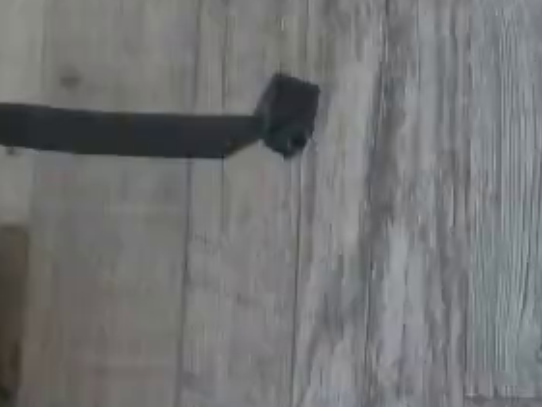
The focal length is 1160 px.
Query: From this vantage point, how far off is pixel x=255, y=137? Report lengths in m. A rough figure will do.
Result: 0.49
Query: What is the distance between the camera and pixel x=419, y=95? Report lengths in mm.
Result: 484
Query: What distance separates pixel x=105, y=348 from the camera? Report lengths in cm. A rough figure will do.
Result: 49
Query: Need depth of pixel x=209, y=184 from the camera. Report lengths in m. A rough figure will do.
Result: 0.49
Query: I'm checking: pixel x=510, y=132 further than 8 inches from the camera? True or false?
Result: True
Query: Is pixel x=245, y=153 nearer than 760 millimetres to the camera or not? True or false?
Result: True
